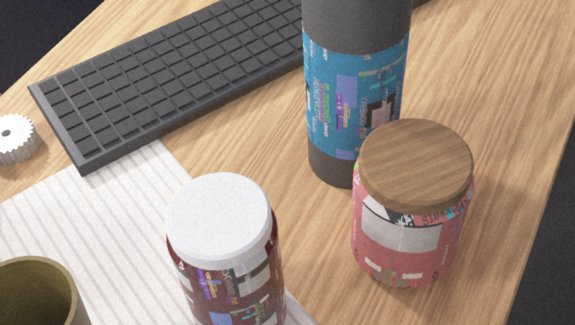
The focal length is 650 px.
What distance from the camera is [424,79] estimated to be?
62.7 cm

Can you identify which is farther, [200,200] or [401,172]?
[401,172]

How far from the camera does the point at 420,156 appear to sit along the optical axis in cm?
42.7

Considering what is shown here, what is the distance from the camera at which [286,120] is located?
1.977 feet

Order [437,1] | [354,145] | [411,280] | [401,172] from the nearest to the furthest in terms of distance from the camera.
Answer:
1. [401,172]
2. [411,280]
3. [354,145]
4. [437,1]

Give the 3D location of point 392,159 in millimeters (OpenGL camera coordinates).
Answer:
(69, 2, -426)

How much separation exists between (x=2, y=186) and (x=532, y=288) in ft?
3.88

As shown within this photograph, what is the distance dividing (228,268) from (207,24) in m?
0.36

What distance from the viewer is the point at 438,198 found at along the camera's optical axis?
0.40 meters

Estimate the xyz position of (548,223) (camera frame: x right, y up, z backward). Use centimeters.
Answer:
(61.2, -14.2, -151.9)

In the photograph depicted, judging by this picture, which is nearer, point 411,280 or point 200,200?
point 200,200

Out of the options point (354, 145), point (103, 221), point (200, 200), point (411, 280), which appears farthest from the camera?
point (103, 221)

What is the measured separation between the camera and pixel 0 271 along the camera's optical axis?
0.38 m

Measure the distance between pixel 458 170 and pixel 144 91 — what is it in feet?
1.05

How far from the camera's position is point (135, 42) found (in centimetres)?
65.7

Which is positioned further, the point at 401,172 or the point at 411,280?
the point at 411,280

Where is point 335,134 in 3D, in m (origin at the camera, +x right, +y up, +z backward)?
(0.037, 0.022, -0.498)

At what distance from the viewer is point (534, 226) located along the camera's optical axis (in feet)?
1.69

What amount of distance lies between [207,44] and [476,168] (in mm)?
287

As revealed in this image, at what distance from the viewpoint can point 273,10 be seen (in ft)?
2.22

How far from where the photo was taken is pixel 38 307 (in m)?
0.42

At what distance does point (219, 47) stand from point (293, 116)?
0.364 feet

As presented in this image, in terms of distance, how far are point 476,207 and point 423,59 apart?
182 mm
